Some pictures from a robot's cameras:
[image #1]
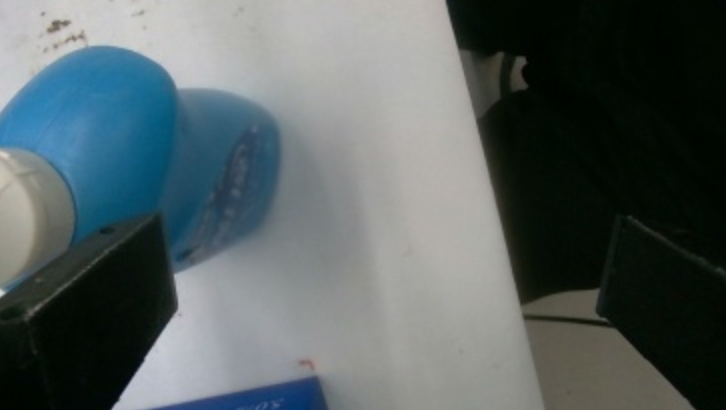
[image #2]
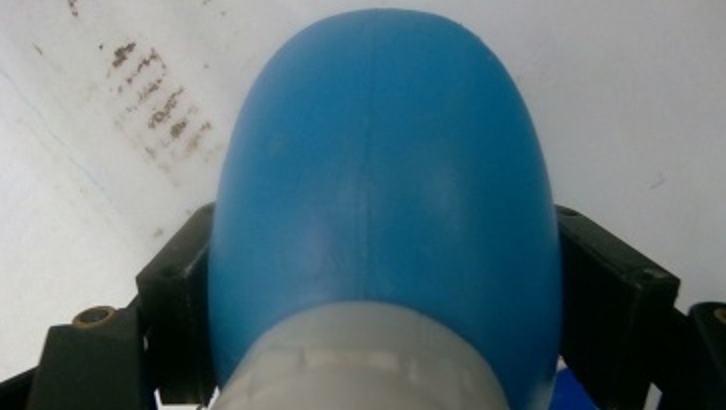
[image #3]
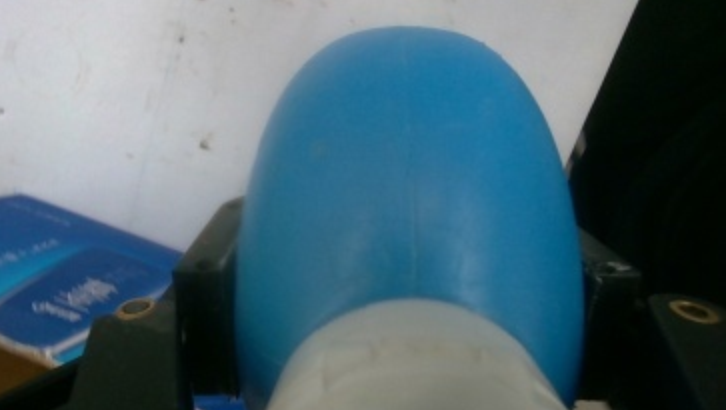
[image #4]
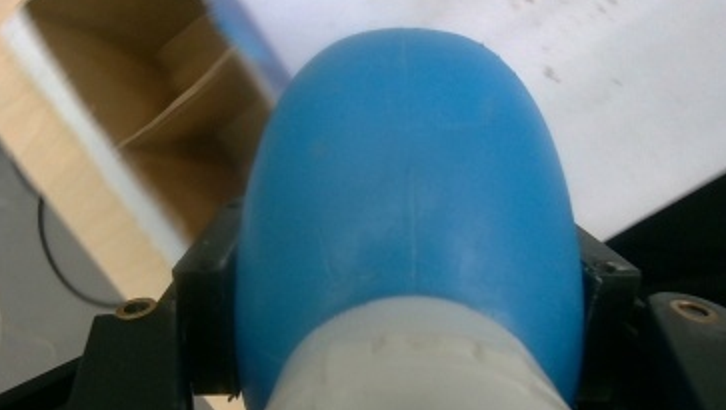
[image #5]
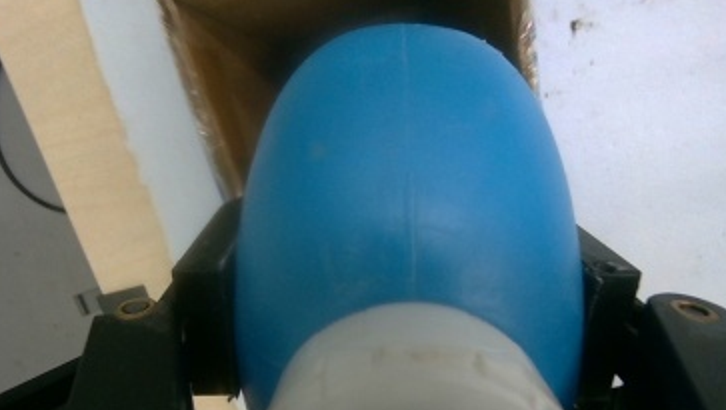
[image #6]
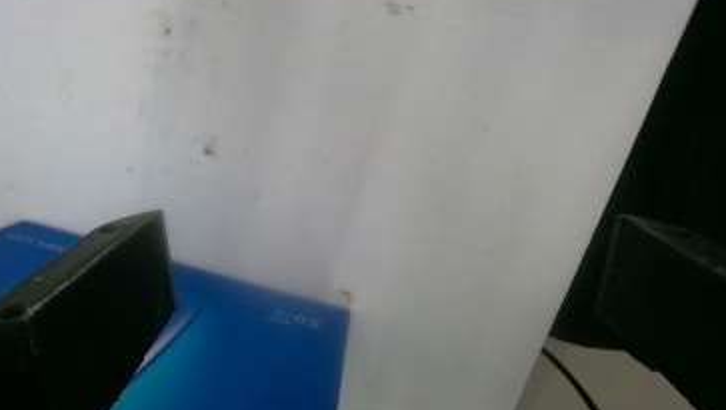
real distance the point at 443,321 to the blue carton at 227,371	155 millimetres
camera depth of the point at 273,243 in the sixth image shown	295 millimetres
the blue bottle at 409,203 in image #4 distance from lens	72 millimetres
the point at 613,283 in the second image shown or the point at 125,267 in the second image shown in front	the point at 613,283 in the second image shown
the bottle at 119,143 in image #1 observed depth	115 millimetres
